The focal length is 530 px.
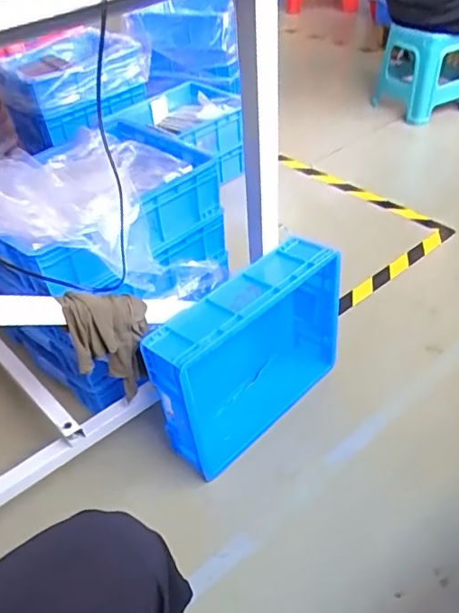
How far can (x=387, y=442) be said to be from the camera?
3.202ft

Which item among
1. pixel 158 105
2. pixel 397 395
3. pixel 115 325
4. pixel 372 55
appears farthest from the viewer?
pixel 372 55

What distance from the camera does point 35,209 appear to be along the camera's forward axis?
33.98 inches

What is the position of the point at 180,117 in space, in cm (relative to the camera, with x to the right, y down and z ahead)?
(-15.1, -56.7, 180.2)

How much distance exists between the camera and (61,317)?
76.8 centimetres

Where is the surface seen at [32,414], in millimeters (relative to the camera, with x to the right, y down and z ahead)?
(-558, 311, 1478)

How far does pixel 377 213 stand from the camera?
5.258ft

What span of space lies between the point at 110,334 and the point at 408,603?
0.636 meters

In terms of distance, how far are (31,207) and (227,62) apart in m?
1.365

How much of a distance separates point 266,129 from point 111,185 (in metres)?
0.267

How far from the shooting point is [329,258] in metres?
0.960

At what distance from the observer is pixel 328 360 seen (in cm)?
112.0

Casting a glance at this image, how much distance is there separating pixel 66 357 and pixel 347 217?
922 mm

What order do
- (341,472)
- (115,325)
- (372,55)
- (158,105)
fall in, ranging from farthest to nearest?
1. (372,55)
2. (158,105)
3. (341,472)
4. (115,325)

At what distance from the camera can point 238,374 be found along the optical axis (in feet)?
3.511

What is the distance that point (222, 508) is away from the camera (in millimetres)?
894

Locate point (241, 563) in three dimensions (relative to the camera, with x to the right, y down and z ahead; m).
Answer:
(0.020, 0.431, 0.823)

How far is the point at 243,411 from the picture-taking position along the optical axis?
1.075m

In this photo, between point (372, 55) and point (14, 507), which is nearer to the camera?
point (14, 507)

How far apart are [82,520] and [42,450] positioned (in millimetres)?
473

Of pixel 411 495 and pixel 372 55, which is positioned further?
pixel 372 55

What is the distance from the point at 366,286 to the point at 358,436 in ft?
1.573

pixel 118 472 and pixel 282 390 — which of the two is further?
pixel 282 390
